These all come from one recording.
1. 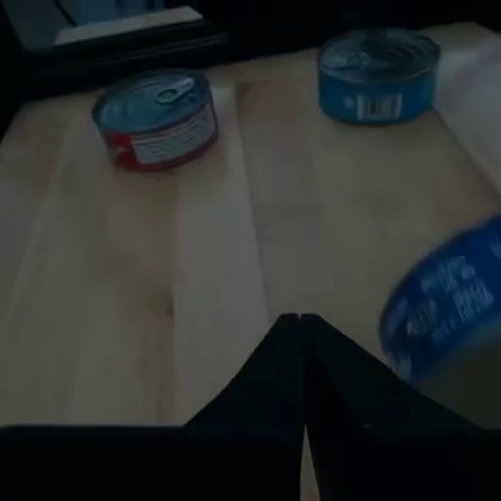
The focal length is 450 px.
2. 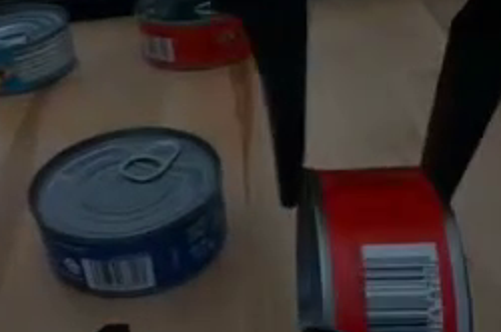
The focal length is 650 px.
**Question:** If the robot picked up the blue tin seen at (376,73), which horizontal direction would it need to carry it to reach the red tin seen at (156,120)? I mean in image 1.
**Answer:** left

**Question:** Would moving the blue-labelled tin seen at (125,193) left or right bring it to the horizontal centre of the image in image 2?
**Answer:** right

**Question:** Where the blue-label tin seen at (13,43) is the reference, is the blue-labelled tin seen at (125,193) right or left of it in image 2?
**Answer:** right

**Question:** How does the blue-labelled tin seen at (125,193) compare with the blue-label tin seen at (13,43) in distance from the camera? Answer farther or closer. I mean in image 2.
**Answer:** closer

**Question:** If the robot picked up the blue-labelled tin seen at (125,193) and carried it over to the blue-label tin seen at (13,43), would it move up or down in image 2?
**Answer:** up

